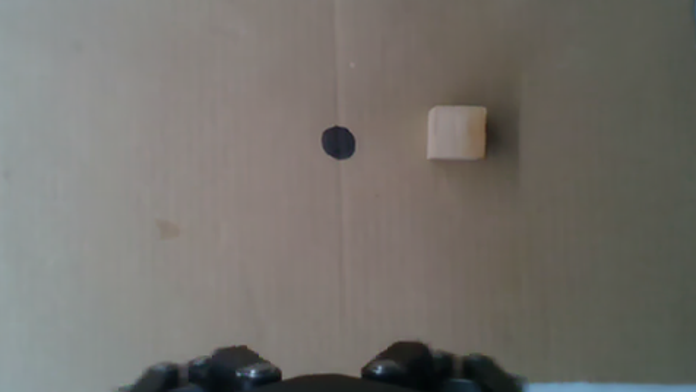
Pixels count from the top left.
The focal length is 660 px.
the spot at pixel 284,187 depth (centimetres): 40.6
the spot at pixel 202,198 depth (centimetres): 40.6
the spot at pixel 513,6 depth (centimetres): 40.7
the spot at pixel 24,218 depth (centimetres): 40.5
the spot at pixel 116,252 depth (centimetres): 40.6
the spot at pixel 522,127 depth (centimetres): 40.7
